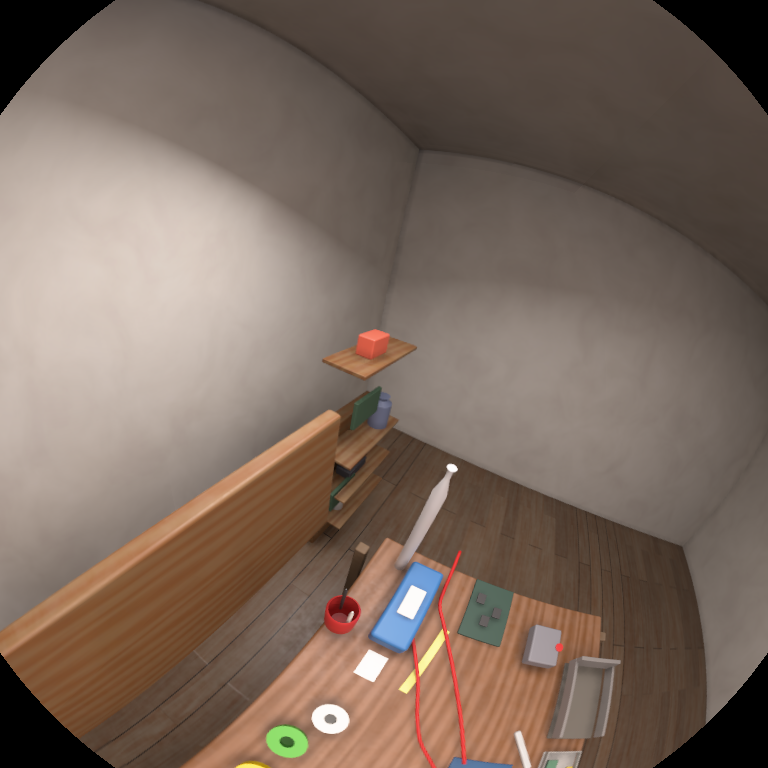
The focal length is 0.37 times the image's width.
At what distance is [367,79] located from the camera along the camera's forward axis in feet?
2.962

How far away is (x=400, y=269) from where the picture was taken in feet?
7.961

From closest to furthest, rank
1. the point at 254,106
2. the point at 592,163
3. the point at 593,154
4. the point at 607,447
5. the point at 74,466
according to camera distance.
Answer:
the point at 74,466 < the point at 254,106 < the point at 593,154 < the point at 592,163 < the point at 607,447

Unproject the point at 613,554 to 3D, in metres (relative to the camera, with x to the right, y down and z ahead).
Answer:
(2.211, 1.642, 1.723)

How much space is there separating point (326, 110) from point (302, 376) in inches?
67.54

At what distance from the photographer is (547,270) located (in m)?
1.854

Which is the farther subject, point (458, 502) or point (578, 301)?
point (458, 502)

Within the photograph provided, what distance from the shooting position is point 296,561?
1.487m

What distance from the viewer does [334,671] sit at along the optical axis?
1.719 ft

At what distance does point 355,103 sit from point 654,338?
9.107 ft

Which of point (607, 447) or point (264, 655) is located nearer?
point (264, 655)

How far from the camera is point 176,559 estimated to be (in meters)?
0.365

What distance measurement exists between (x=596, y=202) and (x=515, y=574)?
2929 millimetres

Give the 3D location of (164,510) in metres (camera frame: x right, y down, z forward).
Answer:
(-1.196, 0.690, 1.103)

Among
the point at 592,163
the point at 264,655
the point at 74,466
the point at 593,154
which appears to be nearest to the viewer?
the point at 74,466

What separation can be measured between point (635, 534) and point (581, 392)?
194.7cm

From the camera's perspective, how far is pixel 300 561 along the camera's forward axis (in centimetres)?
149.5

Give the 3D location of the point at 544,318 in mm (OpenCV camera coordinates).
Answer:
(1300, -530, 1993)

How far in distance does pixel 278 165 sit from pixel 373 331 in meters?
0.951

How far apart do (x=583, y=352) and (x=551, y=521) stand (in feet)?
5.139

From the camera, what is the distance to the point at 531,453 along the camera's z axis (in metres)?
2.397

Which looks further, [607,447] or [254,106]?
[607,447]

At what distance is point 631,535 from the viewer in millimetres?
1918
